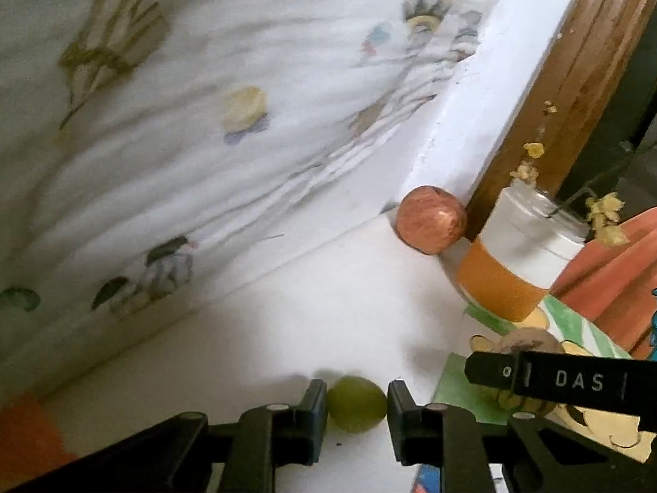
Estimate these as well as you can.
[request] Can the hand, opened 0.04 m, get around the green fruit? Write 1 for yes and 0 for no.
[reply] 1
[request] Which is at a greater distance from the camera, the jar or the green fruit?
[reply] That's the jar.
